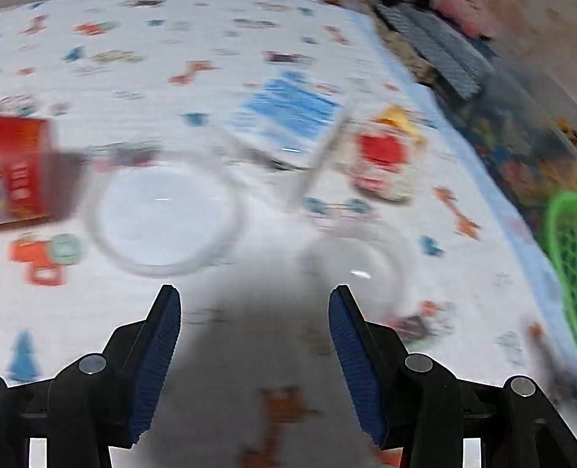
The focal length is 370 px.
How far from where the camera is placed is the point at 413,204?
0.27 m

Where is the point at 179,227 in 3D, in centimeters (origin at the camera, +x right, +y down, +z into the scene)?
(-6.3, -0.3, 20.9)

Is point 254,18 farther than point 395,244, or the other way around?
point 254,18

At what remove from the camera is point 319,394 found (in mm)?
175

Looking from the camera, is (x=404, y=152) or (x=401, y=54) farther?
(x=401, y=54)

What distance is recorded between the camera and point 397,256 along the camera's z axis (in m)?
0.24

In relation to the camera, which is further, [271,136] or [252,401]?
[271,136]

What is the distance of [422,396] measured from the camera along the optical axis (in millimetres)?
71

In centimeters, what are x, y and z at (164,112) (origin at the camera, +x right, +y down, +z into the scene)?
(-9.5, -9.3, 26.4)

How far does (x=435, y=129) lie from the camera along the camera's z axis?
13.54 inches

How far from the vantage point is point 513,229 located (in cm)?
28.5

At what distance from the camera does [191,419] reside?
0.15 metres

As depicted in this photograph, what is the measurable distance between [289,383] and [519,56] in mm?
1231

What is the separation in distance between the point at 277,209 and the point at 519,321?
0.20 meters

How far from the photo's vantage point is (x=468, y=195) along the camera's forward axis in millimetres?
298

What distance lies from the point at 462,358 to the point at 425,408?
0.548 feet

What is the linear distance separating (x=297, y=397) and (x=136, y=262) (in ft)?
0.36

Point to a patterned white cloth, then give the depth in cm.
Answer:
(145, 44), 31.6 cm
